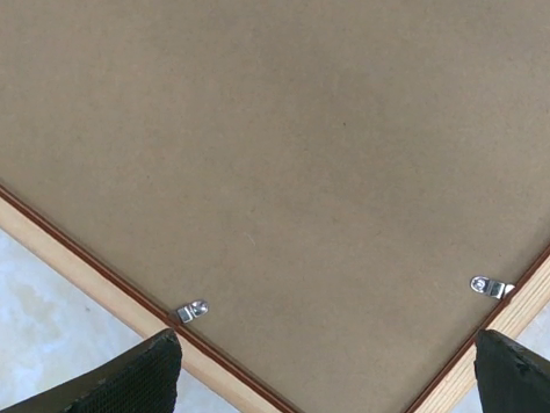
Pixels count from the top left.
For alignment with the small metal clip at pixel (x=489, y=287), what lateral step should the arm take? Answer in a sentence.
Seen from the wrist camera, the small metal clip at pixel (x=489, y=287) is offset from the fingertips by 8.0 cm to the right.
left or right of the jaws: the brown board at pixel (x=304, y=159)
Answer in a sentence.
To line up with the brown board, the gripper must shift left.
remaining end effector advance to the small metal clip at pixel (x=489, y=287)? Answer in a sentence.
Ignoring sideways offset, the small metal clip at pixel (x=489, y=287) is ahead of the fingertips along the gripper's pointing direction by 7.6 cm.
